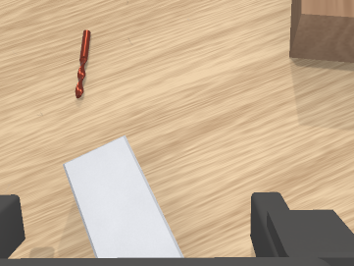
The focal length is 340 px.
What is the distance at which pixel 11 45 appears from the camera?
274mm

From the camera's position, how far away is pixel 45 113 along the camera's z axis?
23.8cm

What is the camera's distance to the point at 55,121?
23.4 cm

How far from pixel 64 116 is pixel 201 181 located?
0.346 feet

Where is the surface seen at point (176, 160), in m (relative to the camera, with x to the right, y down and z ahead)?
(-0.001, 0.017, 0.211)

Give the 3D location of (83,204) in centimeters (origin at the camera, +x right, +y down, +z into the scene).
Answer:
(-4.7, 3.6, 17.4)

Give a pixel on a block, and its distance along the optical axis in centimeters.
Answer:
[119, 204], 17.2 centimeters

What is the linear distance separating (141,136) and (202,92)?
0.171 feet

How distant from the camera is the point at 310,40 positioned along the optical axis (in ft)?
0.735

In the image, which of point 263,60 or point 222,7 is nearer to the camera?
point 263,60

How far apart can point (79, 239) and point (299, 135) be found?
145mm

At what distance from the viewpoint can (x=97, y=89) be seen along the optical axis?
0.244m

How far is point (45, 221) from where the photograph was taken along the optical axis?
201 millimetres

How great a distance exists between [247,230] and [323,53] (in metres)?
0.134

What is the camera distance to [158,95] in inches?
9.31

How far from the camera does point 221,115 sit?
0.224m

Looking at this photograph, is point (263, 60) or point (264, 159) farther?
point (263, 60)

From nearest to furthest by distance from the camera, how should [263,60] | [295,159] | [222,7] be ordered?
1. [295,159]
2. [263,60]
3. [222,7]
